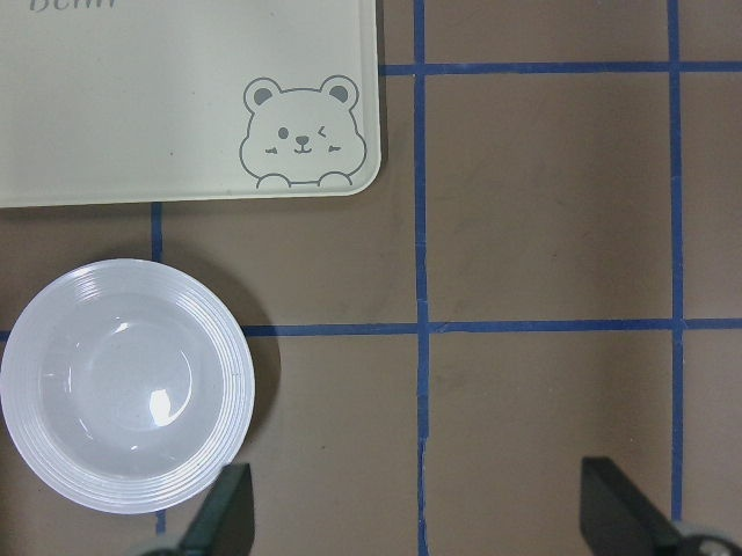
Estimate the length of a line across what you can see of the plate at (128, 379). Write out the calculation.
Physical size: about 22.2 cm
Edges: (39, 474), (216, 297)
Size in pixels = sqrt((216 - 39)^2 + (474 - 297)^2) = 250 px
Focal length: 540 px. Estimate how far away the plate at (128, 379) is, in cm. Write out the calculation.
Depth = focal length * physical size / size in pixels = 540 * 22.2 / 250 = 48.0 cm
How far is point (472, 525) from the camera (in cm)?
50.8
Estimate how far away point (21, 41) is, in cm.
49.2
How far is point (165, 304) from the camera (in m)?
0.478
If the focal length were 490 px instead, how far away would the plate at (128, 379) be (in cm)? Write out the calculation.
Depth = focal length * physical size / size in pixels = 490 * 22.2 / 250 = 43.5 cm
